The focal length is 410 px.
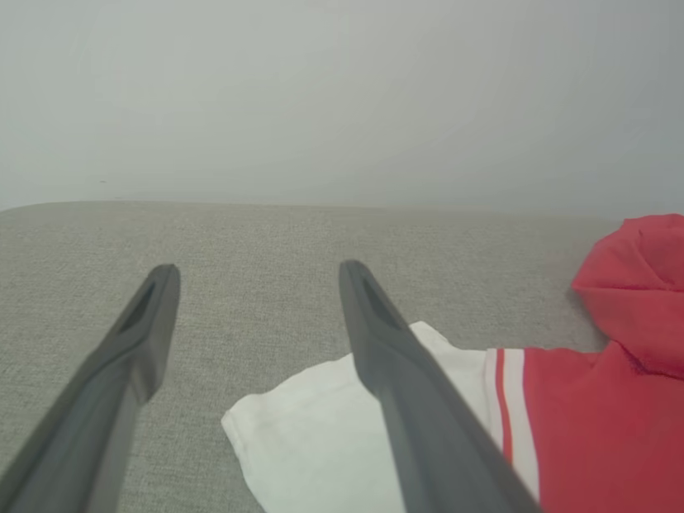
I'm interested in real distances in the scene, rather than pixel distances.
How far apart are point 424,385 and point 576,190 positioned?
0.662 m

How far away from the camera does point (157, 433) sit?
19.2 centimetres

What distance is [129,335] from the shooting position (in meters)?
0.075

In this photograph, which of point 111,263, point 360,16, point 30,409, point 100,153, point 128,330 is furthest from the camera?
point 100,153

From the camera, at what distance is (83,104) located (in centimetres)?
55.6

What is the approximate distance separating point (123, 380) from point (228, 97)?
0.562m

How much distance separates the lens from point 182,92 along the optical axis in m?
0.550

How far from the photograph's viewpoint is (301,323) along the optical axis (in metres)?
0.265

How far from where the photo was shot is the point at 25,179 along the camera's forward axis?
2.046ft

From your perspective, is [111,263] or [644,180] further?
[644,180]

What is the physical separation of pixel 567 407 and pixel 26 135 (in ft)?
2.542

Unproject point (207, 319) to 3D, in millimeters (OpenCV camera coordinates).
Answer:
(-89, 42, 260)

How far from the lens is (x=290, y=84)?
21.59 inches

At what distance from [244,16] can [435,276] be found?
42.1cm

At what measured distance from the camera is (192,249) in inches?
13.18

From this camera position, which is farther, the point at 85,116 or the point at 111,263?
the point at 85,116

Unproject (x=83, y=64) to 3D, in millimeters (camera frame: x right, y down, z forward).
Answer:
(-373, -280, 524)

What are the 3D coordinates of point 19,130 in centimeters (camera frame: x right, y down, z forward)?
(-52.6, -20.7, 57.6)

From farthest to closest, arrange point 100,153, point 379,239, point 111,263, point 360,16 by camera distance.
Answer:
point 100,153 → point 360,16 → point 379,239 → point 111,263

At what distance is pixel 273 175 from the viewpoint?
24.42 inches

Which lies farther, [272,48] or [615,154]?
[615,154]

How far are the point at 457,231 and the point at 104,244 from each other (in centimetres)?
32.5

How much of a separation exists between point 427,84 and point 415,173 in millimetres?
126
